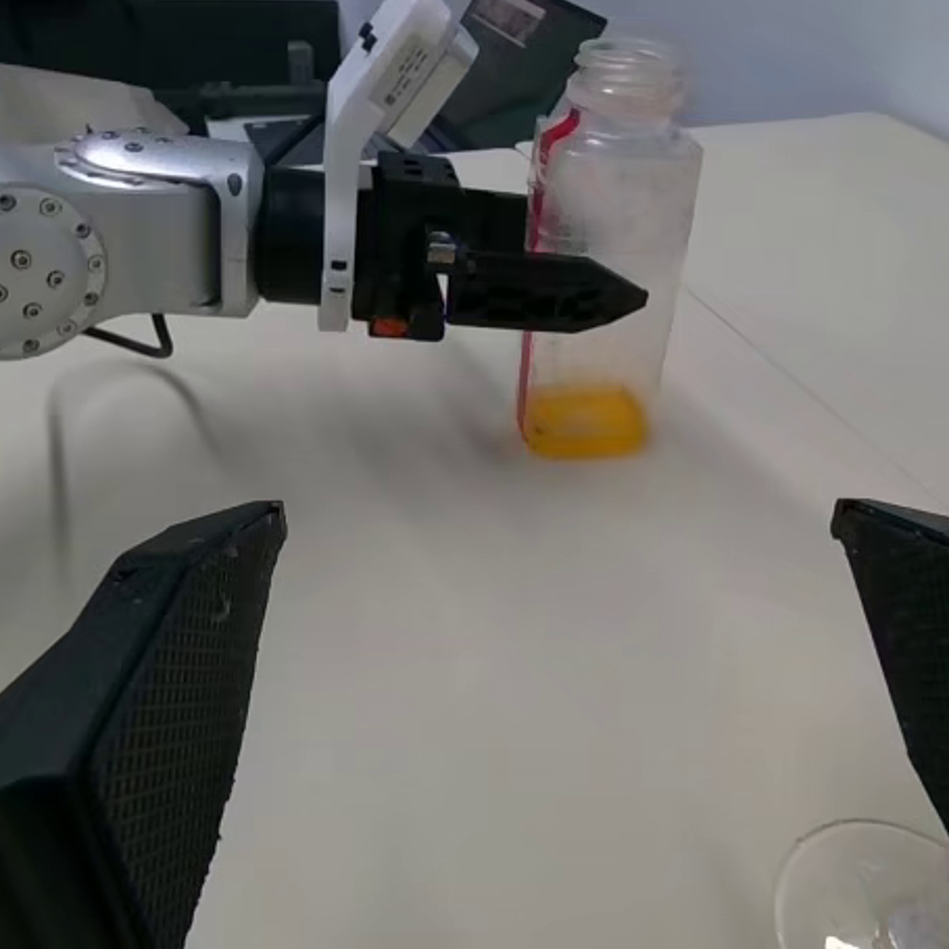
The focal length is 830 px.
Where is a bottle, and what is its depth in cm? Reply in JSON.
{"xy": [616, 176], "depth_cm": 27.8}
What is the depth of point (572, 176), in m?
0.281
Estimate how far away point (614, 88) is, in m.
0.265
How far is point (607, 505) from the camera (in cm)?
33.0
